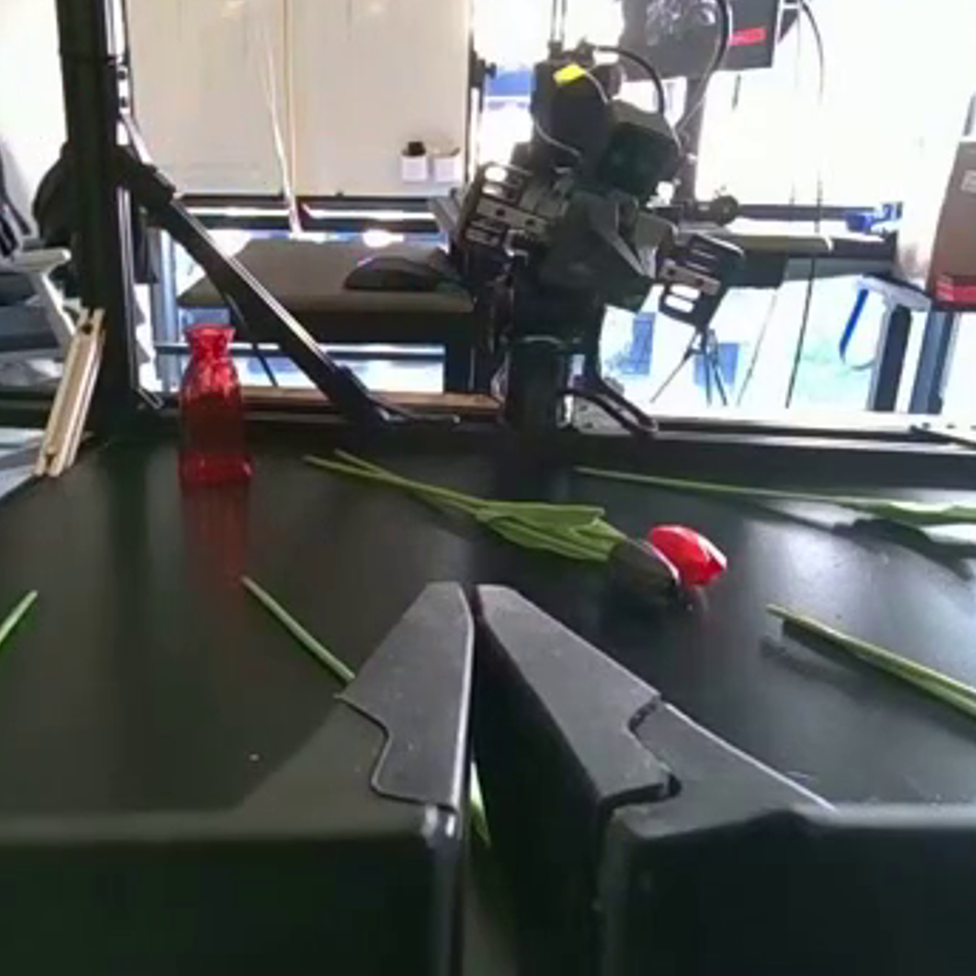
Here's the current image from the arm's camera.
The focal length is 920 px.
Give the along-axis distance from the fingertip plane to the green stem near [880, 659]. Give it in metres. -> 0.298 m
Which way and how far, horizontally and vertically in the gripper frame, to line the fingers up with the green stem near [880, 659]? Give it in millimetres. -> Right: 229 mm; down: 195 mm
